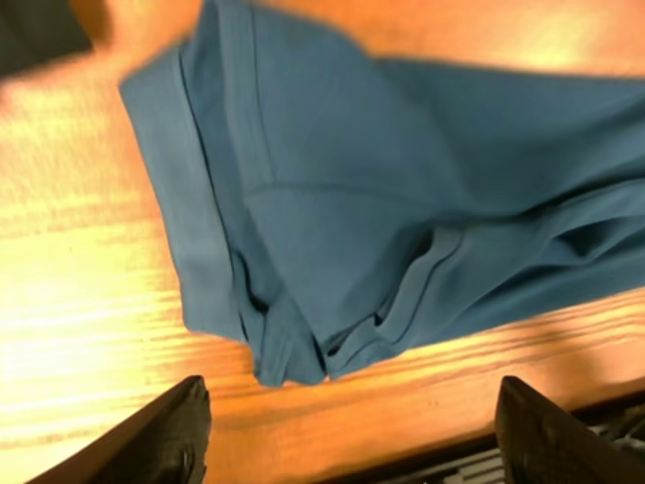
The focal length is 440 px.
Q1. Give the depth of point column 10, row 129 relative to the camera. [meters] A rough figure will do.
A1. Approximately 0.25 meters.

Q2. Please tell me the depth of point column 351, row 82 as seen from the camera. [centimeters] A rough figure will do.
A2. I'd say 25 centimeters.

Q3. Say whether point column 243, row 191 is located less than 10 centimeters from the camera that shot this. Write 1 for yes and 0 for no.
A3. 0

